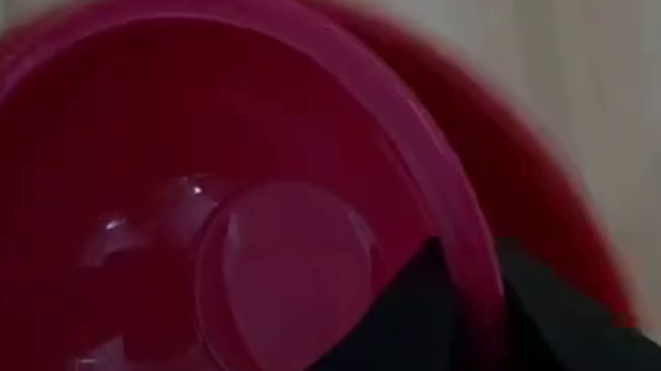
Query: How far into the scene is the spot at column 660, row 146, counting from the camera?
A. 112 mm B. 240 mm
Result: B.
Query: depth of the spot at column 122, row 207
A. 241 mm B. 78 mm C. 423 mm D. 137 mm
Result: D.
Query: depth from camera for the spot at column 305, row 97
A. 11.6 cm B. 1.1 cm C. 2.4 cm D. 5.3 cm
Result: A.
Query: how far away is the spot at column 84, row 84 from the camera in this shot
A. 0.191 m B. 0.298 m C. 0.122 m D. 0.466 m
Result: C.
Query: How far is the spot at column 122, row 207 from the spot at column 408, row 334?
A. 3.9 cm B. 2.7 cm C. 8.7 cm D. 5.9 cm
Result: C.
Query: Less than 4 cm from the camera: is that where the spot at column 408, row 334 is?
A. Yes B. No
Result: B.
